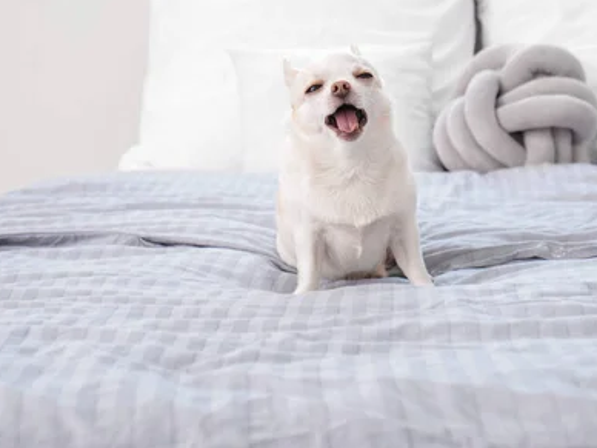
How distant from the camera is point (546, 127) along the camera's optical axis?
6.08 ft

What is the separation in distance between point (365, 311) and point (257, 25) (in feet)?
4.46

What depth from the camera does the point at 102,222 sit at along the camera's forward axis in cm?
149

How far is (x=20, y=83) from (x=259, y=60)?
0.91 meters

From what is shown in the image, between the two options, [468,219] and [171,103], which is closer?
[468,219]

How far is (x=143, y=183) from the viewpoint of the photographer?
5.78 ft

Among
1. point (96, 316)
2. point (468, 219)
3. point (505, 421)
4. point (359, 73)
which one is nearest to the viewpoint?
point (505, 421)

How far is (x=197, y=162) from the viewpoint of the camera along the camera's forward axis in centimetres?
210

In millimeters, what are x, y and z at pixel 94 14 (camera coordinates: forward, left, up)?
(2662, 550, 565)

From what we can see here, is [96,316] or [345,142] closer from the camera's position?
[96,316]

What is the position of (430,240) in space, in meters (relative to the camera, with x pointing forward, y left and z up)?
(1.41, -0.19, -0.02)

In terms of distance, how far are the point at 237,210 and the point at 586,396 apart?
96cm

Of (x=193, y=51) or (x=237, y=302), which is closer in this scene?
(x=237, y=302)

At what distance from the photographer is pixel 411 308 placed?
3.41ft

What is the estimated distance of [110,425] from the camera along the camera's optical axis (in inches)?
27.7

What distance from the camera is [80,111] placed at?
270cm

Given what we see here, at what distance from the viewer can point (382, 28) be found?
89.7 inches

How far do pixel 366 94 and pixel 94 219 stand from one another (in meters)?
0.55

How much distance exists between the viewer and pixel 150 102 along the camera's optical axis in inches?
90.5

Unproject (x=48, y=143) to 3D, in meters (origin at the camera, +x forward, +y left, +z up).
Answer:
(2.72, 0.69, 0.22)

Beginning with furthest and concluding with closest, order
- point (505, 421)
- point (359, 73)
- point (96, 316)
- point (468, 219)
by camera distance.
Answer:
point (468, 219) > point (359, 73) > point (96, 316) > point (505, 421)

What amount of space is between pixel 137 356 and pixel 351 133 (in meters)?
0.43

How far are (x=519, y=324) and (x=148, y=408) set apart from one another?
39 centimetres
